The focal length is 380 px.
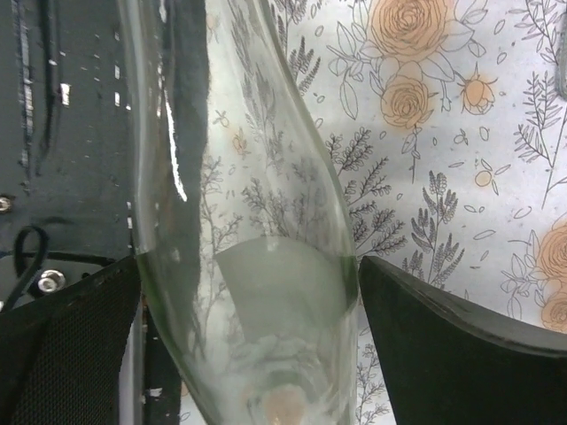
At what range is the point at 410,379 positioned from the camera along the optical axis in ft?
0.346

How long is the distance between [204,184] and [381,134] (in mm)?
103

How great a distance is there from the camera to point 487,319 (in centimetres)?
8.8

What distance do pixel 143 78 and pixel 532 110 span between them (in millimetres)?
214

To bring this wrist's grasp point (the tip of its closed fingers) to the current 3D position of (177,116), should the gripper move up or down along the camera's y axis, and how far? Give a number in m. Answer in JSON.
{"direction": "up", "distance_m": 0.072}

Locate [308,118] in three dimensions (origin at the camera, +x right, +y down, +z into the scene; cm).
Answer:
(1.3, -5.2, 21.4)

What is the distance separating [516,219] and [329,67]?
144 millimetres

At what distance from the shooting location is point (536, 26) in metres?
0.210

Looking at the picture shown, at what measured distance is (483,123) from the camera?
8.75 inches

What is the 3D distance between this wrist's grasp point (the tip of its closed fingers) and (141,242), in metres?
0.107

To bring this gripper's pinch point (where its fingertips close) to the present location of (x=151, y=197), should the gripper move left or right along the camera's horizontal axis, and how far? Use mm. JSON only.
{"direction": "left", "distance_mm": 63}

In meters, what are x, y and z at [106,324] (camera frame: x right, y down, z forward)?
(-0.053, 0.034, 0.110)

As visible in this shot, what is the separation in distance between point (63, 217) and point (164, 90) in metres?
0.098

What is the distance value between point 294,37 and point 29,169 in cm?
16.7

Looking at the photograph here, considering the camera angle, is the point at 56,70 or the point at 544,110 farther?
the point at 544,110

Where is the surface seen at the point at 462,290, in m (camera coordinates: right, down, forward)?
(0.112, 0.050, 0.250)

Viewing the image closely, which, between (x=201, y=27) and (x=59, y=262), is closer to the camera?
(x=201, y=27)

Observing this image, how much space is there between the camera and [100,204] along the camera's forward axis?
0.220 meters

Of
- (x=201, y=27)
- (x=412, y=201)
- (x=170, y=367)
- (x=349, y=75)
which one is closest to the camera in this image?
(x=201, y=27)

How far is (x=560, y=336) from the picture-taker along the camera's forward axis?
0.254 feet

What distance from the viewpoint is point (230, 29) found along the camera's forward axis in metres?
0.193

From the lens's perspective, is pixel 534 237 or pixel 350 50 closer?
pixel 350 50

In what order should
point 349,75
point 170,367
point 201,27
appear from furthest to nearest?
point 170,367
point 349,75
point 201,27

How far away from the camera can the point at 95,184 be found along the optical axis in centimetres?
21.7

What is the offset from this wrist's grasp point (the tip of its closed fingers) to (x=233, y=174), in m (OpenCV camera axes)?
(-0.015, -0.041, 0.061)

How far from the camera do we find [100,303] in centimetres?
10.5

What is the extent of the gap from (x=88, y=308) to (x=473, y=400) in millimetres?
92
